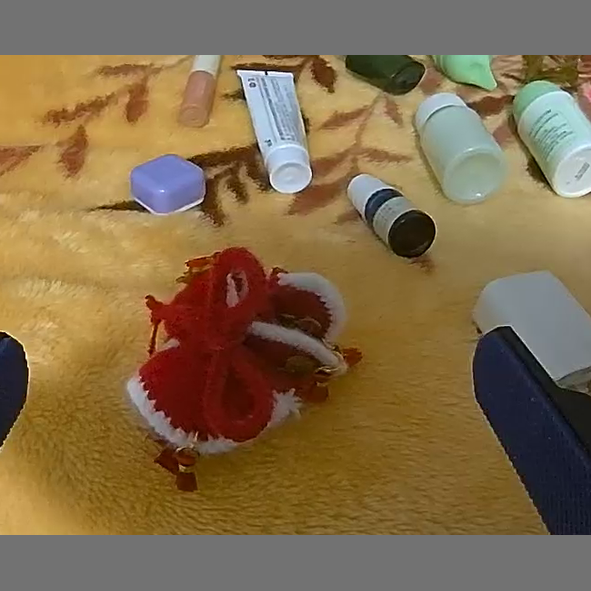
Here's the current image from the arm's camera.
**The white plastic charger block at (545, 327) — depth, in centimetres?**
19.5 cm.

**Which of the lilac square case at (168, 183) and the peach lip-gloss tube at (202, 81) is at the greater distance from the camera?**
That's the peach lip-gloss tube.

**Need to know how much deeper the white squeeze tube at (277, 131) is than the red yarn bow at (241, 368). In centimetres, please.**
The white squeeze tube at (277, 131) sits 14.0 cm further back.

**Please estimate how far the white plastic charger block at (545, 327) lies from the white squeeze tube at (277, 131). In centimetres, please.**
The distance is about 17.9 cm.

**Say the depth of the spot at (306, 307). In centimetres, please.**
Roughly 17.5 cm.

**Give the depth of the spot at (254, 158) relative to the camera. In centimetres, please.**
Estimated at 30.8 cm.

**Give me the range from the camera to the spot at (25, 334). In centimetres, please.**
Close to 18.9 cm.

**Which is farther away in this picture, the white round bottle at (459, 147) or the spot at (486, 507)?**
The white round bottle at (459, 147), it's more distant.

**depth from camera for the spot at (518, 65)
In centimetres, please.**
43.3 cm.

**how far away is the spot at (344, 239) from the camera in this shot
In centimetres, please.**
It's about 26.4 cm away.

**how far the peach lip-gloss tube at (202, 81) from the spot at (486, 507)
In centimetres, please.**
Roughly 28.1 cm in a straight line.

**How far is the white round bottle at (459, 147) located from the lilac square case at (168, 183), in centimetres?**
About 15.7 cm, straight-line.

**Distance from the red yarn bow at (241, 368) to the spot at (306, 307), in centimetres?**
It comes to 3.1 cm.

